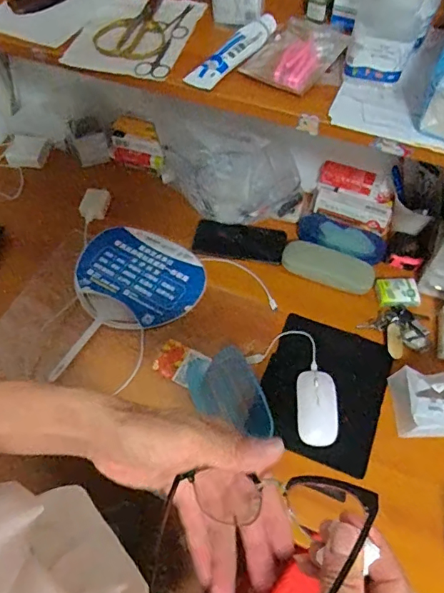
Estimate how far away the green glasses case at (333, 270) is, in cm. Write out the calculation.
Opposite edges: (283, 251), (373, 283)
Real size ~ 16.6 cm
Size in the image = sqrt((373 - 283)**2 + (283 - 251)**2) = 96 px
Focal length ~ 470 px
Depth = focal length * real size / size in the image = 470 * 16.6 / 96 = 81.3 cm
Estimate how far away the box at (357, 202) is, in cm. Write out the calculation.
Opposite edges: (316, 184), (392, 210)
Real size ~ 14.2 cm
Size in the image = sqrt((392 - 316)**2 + (210 - 184)**2) = 80 px
Depth = focal length * real size / size in the image = 470 * 14.2 / 80 = 83.4 cm
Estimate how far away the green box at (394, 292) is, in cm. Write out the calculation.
Opposite edges: (375, 292), (419, 292)
Real size ~ 7.3 cm
Size in the image = 419 - 375 = 44 px
Depth = focal length * real size / size in the image = 470 * 7.3 / 44 = 78.0 cm
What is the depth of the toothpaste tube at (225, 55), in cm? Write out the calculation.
Opposite edges: (191, 86), (273, 16)
Real size ~ 12.5 cm
Size in the image = sqrt((273 - 191)**2 + (86 - 16)**2) = 108 px
Depth = focal length * real size / size in the image = 470 * 12.5 / 108 = 54.4 cm
